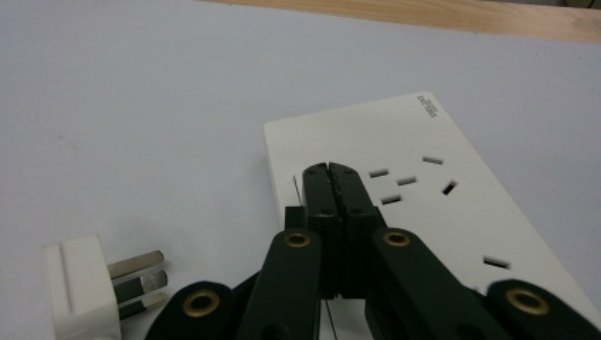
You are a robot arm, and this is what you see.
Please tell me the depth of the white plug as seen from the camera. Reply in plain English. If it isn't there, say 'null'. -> Measured from the camera, the white plug is 3.6 inches away.
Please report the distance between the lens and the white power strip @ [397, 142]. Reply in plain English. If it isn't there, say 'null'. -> The camera sees the white power strip @ [397, 142] at a depth of 5.2 inches.
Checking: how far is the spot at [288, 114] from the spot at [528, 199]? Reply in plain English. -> The estimated distance from the spot at [528, 199] to the spot at [288, 114] is 5.0 inches.
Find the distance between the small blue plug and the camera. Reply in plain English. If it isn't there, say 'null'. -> null
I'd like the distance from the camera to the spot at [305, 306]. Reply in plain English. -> The spot at [305, 306] appears at a camera distance of 2.0 inches.
